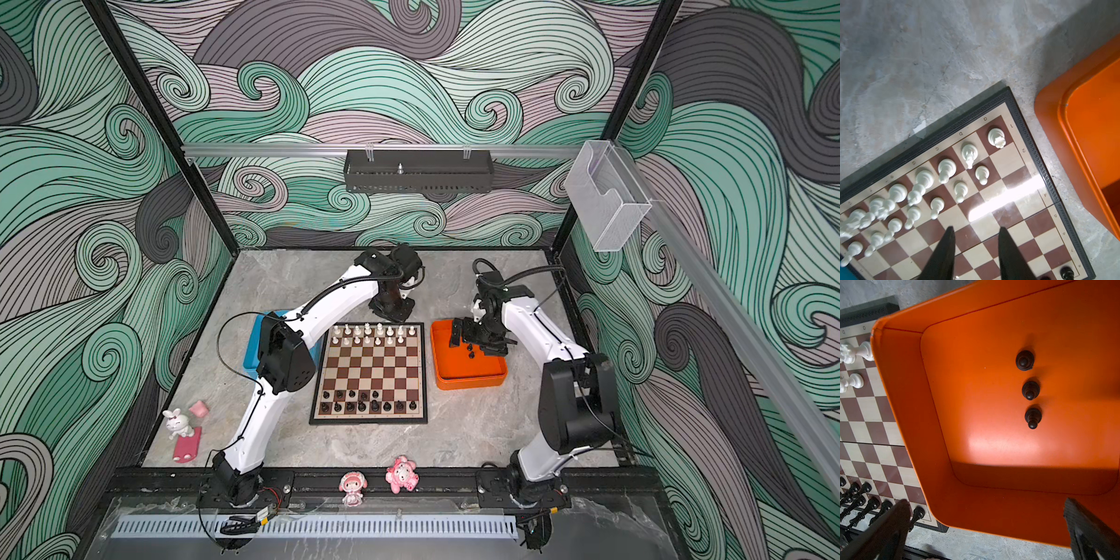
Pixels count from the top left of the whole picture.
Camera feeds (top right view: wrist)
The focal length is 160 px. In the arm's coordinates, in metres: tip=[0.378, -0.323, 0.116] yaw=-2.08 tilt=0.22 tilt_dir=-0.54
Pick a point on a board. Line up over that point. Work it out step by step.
Board: pixel (1007, 157)
Spot straight below the gripper: (973, 170)
Error right in the picture ≈ 0.039 m
Error up in the picture ≈ 0.014 m
Picture right, in the arm's axes = (cos(yaw), sin(yaw)) = (cos(-2.08), sin(-2.08)) = (-0.487, -0.873)
Picture up, in the arm's axes = (-sin(yaw), cos(yaw)) = (0.873, -0.487)
Move = error right × picture right + error up × picture up = 0.039 × (-0.487, -0.873) + 0.014 × (0.873, -0.487) = (-0.007, -0.041) m
Goal = tip + move = (0.378, -0.323) + (-0.007, -0.041) = (0.371, -0.364) m
Length of the move = √((-0.007)² + (-0.041)²) = 0.042 m
Lined up before moving (within 0.02 m)? 0.042 ≥ 0.02, so no
